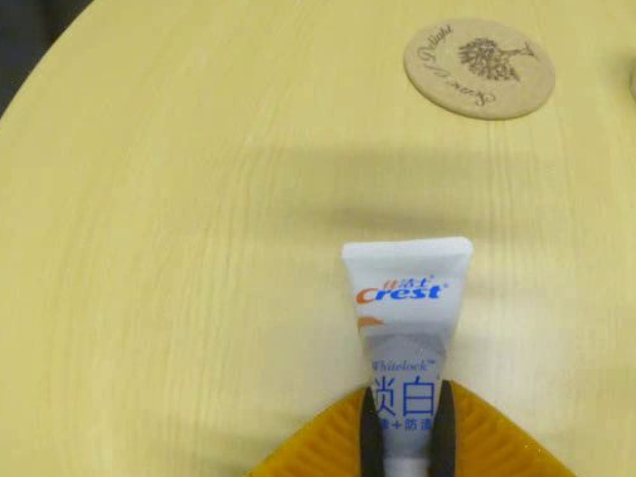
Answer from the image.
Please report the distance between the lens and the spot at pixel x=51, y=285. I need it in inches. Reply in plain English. The spot at pixel x=51, y=285 is at a depth of 8.5 inches.
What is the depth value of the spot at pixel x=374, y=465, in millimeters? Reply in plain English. Looking through the camera, the spot at pixel x=374, y=465 is about 89 millimeters away.
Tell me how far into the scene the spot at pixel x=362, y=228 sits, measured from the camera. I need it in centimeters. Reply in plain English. Seen from the camera, the spot at pixel x=362, y=228 lies at a depth of 19.7 centimeters.
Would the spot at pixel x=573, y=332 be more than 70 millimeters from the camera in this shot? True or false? true
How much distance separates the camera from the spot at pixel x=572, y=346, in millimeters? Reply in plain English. The range from the camera to the spot at pixel x=572, y=346 is 158 millimeters.
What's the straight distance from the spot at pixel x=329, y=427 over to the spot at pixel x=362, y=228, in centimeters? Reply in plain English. Taking depth into account, the spot at pixel x=329, y=427 and the spot at pixel x=362, y=228 are 11.4 centimeters apart.
